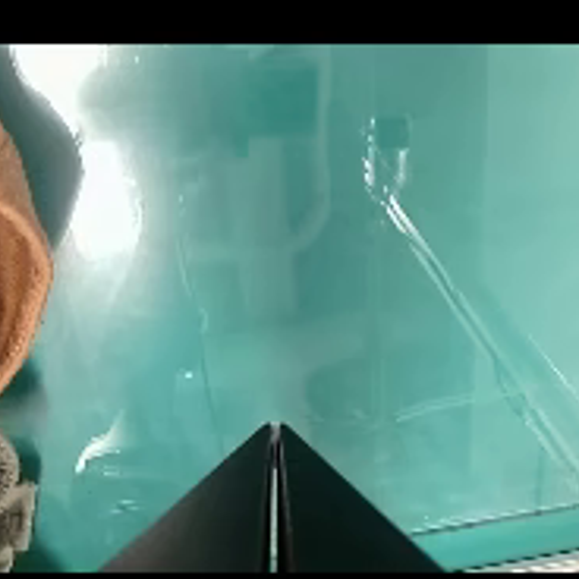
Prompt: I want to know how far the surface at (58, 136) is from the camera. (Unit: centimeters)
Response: 23.1cm

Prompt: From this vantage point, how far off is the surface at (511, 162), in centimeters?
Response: 25.2cm

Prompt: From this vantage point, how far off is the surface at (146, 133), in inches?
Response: 9.2in

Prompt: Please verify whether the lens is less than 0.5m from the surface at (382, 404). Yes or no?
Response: yes

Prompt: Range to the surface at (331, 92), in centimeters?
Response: 23.5cm

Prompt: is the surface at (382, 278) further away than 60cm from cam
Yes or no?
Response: no

